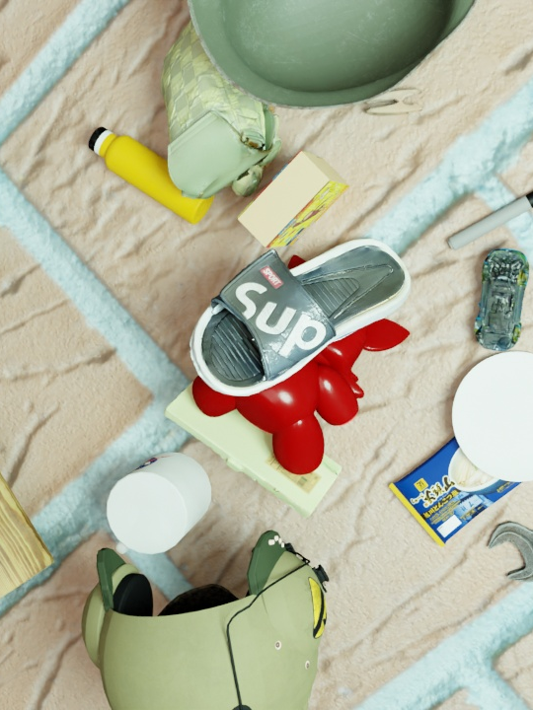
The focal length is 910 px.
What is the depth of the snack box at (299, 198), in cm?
91.2
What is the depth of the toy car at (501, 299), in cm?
93.2
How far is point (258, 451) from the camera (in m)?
0.933
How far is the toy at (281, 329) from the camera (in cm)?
93.8
